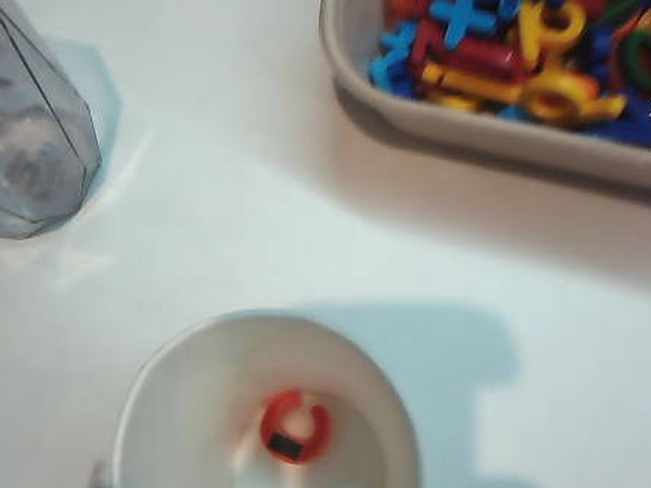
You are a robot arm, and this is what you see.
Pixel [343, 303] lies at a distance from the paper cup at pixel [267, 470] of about 6.5 cm.
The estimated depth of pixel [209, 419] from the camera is 20.4 cm.
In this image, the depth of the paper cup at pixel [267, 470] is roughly 23.2 cm.
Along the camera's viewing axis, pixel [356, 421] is 23.4 cm out.
